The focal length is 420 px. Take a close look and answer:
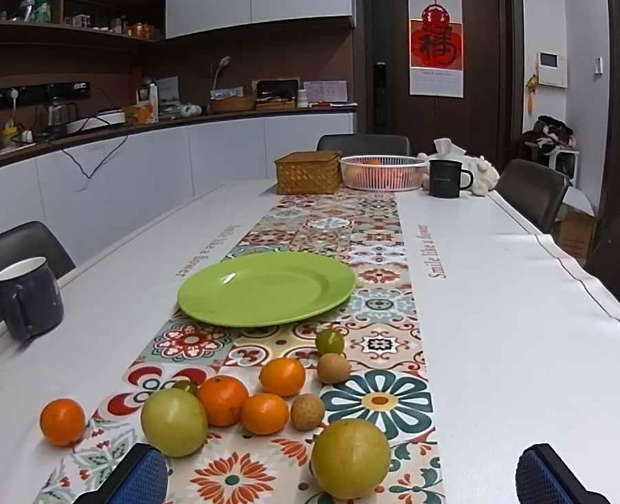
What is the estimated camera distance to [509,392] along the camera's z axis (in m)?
0.32

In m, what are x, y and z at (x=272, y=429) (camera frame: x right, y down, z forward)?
(-0.028, 0.127, 0.288)

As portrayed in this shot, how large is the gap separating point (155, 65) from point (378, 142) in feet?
5.49

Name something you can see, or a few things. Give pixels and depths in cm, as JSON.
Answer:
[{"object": "fruits", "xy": [261, 404], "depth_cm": 29.3}, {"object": "bench", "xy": [541, 342], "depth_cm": 39.3}, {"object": "green plate", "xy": [268, 287], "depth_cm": 54.9}]

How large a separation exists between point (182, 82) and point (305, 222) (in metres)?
2.01

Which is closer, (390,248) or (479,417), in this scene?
(479,417)

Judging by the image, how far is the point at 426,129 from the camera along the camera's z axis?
2.51 metres

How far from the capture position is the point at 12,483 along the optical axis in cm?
23.7

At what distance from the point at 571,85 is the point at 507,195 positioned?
1.58m

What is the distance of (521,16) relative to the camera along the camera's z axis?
2.01 metres

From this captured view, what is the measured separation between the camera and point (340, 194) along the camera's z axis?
1.14 metres

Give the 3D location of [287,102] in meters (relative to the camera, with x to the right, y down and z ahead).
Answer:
(-0.128, -0.817, 2.224)

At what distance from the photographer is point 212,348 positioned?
0.42 meters

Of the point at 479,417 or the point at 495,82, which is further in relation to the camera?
the point at 495,82

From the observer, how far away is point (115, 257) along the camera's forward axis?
2.451ft

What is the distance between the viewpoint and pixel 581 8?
1.72 meters

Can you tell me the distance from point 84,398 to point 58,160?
3.915 feet

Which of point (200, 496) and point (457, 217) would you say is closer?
point (200, 496)
